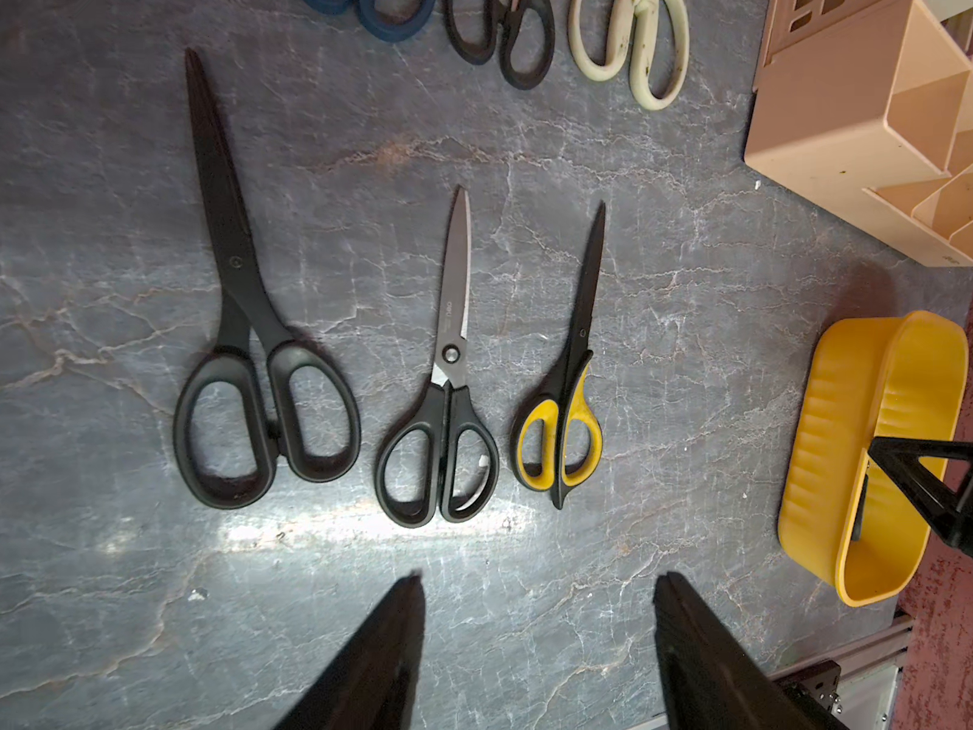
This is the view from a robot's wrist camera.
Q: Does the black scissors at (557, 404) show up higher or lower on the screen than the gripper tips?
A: higher
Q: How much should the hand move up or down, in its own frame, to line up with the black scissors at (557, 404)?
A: 4.7 cm down
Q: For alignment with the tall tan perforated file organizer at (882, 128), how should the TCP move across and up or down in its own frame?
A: 19.1 cm right / 9.4 cm up
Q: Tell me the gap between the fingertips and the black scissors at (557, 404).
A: ~15.9 cm
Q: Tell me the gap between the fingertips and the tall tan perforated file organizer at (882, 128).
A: ~28.8 cm
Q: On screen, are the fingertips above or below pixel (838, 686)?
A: above
